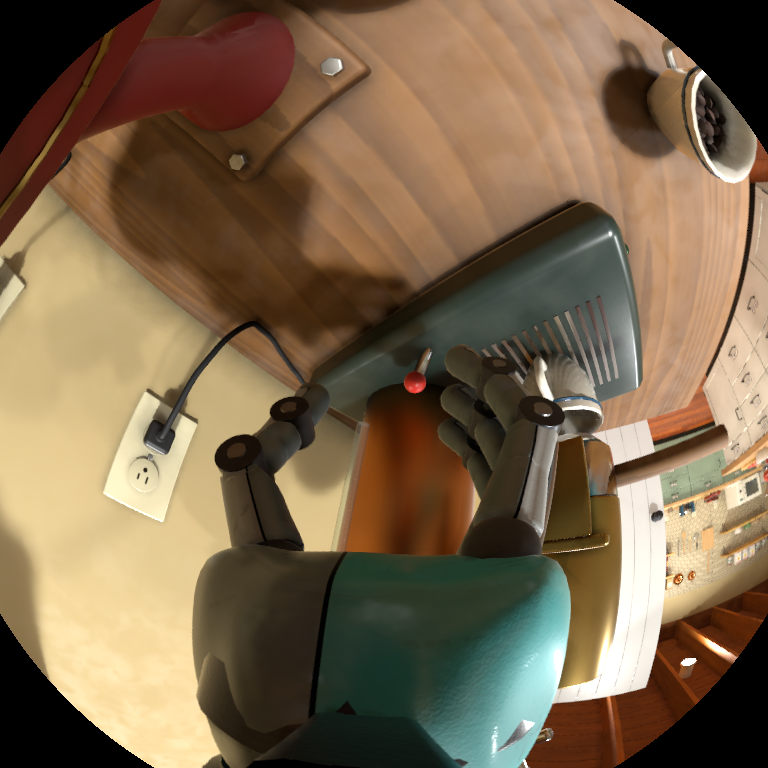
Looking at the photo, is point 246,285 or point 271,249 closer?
point 271,249

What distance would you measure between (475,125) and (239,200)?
16.0cm

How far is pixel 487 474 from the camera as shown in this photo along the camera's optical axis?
0.318 feet

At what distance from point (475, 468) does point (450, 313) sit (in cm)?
9.8

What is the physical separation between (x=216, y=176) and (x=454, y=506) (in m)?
0.292

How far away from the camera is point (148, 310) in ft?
0.689

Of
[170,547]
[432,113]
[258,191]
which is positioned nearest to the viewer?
[432,113]

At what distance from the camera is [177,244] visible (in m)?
0.171

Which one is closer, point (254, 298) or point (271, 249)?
point (271, 249)

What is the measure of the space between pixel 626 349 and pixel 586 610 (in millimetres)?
178

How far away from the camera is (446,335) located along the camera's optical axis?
0.175 meters

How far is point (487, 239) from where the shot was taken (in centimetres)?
14.9

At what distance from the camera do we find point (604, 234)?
0.091 meters

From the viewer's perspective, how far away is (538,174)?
10.4 centimetres

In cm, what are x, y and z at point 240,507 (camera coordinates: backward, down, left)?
(-6.1, 3.3, 3.9)

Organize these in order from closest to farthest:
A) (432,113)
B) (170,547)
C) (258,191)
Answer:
(432,113), (258,191), (170,547)

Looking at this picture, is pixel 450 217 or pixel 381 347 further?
pixel 381 347

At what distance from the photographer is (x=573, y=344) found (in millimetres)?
157

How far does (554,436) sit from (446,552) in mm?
139

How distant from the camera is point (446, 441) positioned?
12.3 centimetres

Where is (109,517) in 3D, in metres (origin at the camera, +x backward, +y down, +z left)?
(-0.134, 0.124, 0.256)

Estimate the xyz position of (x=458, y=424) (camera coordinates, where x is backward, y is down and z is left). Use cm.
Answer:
(-12.3, 1.9, -3.5)

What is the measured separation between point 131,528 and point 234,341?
24.0cm
